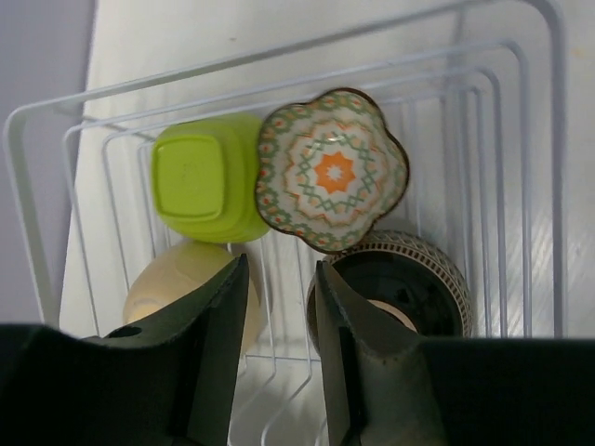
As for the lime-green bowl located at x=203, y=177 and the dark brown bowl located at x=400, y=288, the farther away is the lime-green bowl.
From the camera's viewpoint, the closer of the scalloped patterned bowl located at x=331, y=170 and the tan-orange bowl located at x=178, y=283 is the scalloped patterned bowl.
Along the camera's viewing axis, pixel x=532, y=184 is 244 mm out.
